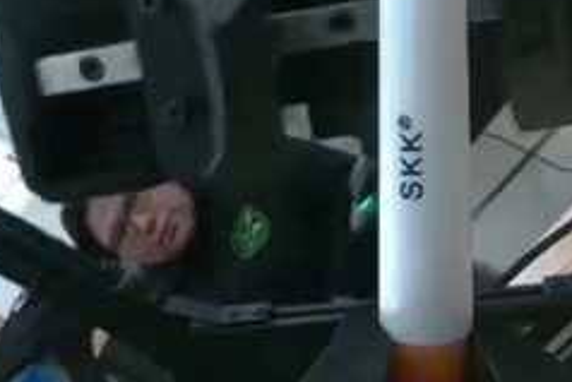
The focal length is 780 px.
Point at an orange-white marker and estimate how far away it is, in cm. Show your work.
Location: (426, 102)
Opposite edges: (380, 253), (469, 253)
Apparent size = 469 - 380 = 89 px
Real size ~ 1.1 cm
Depth = focal length * real size / apparent size = 780 * 1.1 / 89 = 9.6 cm
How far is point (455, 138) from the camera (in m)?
0.10
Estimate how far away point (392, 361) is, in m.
0.10
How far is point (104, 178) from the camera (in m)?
0.20
